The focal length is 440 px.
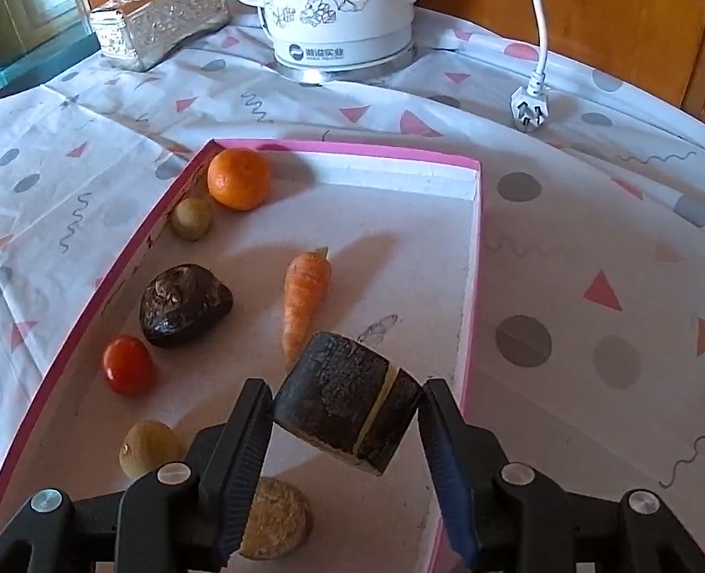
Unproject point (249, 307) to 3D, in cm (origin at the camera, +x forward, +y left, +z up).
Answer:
(22.8, 5.4, -1.1)

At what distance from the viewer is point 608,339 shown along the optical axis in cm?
20.6

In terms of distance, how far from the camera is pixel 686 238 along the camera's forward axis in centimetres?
23.5

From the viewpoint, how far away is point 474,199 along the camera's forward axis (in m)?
0.243

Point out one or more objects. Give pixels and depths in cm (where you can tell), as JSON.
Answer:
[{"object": "dark lumpy fruit", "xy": [184, 305], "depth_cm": 20.0}, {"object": "small brownish round fruit", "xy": [191, 219], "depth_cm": 25.0}, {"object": "pink-rimmed tray", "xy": [468, 275]}, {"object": "red tomato", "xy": [127, 364], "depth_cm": 18.3}, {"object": "orange", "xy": [240, 178], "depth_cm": 25.5}, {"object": "carrot", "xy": [304, 296], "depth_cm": 21.2}]

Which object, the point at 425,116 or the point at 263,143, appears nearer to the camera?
the point at 263,143

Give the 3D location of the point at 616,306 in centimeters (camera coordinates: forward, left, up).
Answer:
(21.8, -15.0, -1.2)

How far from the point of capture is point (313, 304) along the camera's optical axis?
213 millimetres

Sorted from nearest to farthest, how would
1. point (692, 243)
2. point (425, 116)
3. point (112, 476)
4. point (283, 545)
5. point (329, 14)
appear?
1. point (283, 545)
2. point (112, 476)
3. point (692, 243)
4. point (425, 116)
5. point (329, 14)

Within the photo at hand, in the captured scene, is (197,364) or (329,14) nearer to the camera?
(197,364)

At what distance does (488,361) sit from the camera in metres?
0.202

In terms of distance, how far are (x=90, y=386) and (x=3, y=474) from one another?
0.236ft

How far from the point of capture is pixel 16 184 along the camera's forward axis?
344 mm

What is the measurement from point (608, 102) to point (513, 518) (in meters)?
0.401

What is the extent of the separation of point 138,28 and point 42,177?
0.782 ft

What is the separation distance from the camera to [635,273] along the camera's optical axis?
22.9 cm

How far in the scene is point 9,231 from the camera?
295 millimetres

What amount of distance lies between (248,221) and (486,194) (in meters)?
0.153
